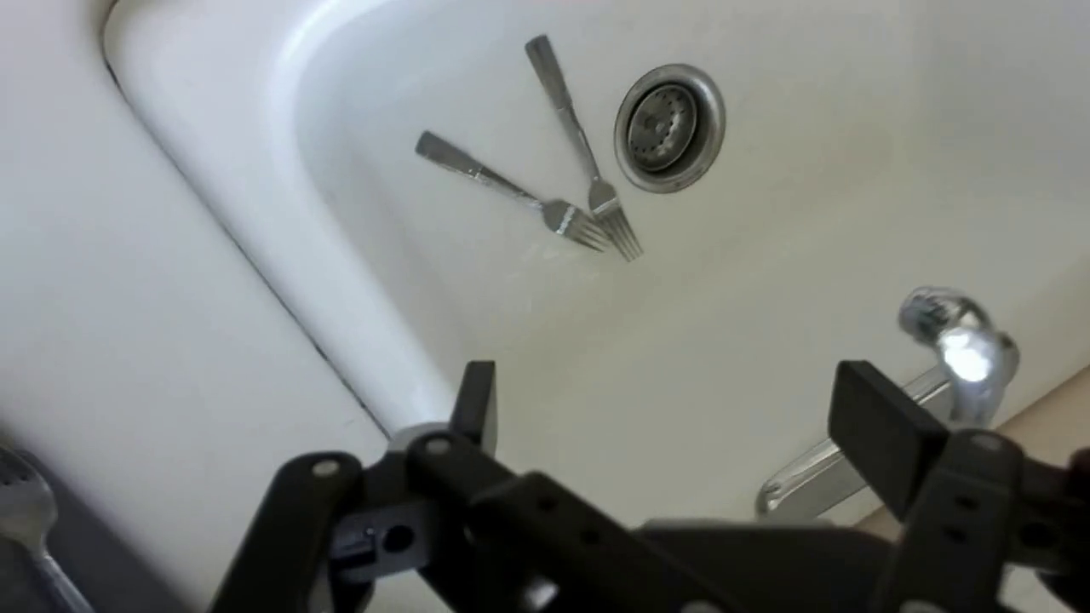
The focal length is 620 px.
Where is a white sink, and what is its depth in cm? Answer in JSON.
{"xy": [213, 128], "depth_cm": 27.1}
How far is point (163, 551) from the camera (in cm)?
35.0
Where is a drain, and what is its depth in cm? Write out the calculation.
Location: (669, 128)
Edge pixels: (670, 65), (670, 191)
Size in the image = 191 − 65 = 126 px
Physical size ≈ 11.1 cm
Distance from the camera = focal length × physical size ÷ size in the image = 620 × 11.1 ÷ 126 = 54.6 cm
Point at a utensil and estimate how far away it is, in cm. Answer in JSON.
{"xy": [26, 503], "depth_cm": 30.7}
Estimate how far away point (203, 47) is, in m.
0.259
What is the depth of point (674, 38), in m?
0.530
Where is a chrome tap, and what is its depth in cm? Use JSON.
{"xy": [966, 353], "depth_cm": 25.8}
